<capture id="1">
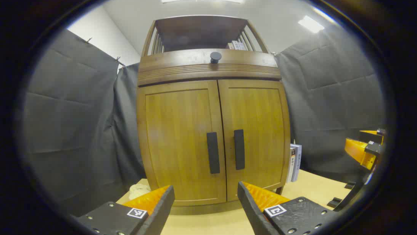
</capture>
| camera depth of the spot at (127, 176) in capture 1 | 92 cm |
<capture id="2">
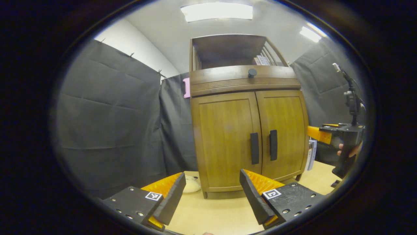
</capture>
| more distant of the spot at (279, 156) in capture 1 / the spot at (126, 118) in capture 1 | the spot at (126, 118) in capture 1 |
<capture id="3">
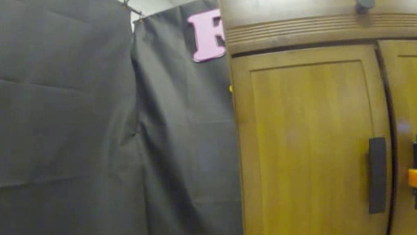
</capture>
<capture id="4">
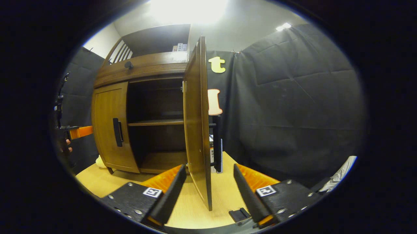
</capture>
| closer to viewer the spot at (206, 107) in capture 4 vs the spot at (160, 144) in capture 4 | the spot at (206, 107) in capture 4 |
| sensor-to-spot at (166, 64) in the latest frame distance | 33 cm |
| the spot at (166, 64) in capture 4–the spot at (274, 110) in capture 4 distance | 65 cm |
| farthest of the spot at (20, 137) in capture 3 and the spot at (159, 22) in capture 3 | the spot at (159, 22) in capture 3 |
